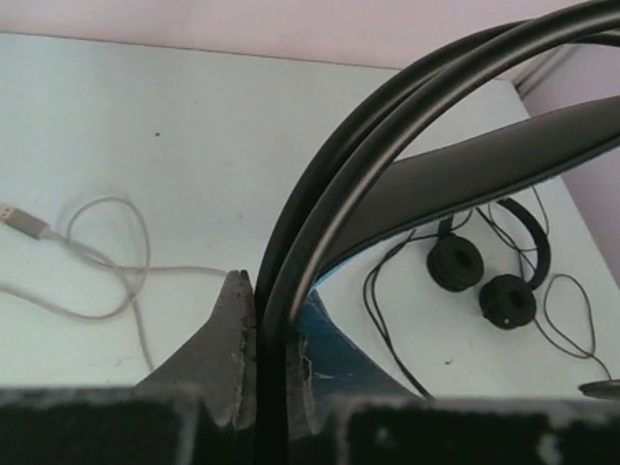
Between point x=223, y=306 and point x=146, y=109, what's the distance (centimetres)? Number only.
61.6

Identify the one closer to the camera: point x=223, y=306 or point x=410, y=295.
point x=223, y=306

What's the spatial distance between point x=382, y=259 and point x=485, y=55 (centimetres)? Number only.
63.1

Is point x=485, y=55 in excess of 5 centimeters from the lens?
Yes.

